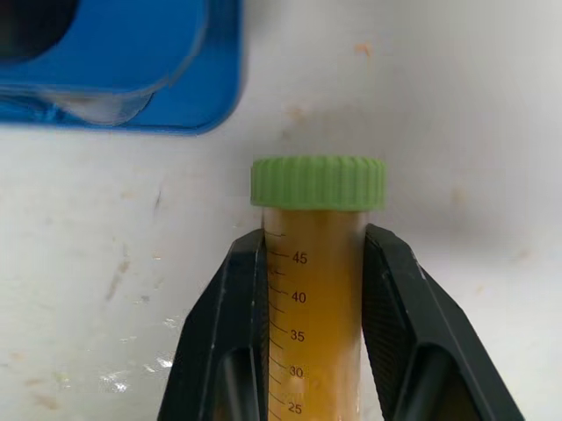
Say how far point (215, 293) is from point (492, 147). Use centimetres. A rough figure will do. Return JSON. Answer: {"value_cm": 10}
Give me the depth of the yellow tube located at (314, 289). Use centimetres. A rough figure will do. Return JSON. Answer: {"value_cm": 8}
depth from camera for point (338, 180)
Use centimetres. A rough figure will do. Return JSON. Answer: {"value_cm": 8}
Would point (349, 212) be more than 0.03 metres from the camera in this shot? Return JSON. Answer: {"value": true}
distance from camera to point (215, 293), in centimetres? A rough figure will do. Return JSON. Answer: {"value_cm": 7}
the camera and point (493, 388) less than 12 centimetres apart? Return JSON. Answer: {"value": true}
